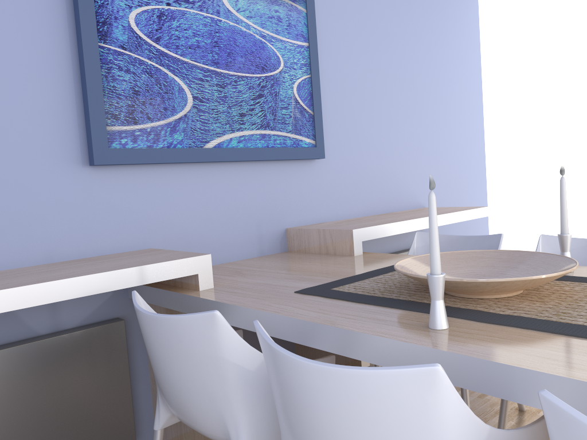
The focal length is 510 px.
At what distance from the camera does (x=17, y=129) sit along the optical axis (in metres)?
1.81

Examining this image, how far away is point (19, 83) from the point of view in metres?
1.81

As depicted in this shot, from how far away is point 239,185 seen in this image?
2.46 metres

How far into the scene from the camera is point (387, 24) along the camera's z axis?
3.23m

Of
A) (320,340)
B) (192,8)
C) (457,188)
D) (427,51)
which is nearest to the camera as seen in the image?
(320,340)

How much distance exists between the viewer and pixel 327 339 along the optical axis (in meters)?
1.24

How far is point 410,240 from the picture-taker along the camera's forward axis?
341 centimetres

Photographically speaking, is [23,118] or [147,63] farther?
[147,63]

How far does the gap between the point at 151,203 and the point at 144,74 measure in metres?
0.52

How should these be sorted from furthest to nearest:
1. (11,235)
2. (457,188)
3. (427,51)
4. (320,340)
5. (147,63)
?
(457,188) → (427,51) → (147,63) → (11,235) → (320,340)

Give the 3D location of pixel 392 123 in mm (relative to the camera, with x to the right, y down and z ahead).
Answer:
(636, -621, 3270)

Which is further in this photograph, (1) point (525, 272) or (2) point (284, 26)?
(2) point (284, 26)

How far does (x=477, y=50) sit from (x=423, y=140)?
1082mm

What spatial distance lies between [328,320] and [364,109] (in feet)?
6.74

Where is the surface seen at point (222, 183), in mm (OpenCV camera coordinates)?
(-336, -174, 2392)

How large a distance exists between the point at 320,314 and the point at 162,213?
1094mm

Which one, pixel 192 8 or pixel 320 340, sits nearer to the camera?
pixel 320 340

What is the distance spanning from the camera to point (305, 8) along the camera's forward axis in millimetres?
2658

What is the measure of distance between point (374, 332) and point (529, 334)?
1.07 ft

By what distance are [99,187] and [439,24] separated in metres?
2.76

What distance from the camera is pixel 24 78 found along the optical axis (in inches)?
71.8

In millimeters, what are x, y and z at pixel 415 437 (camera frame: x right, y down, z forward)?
(186, 330, 771)

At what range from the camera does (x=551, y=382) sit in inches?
33.6
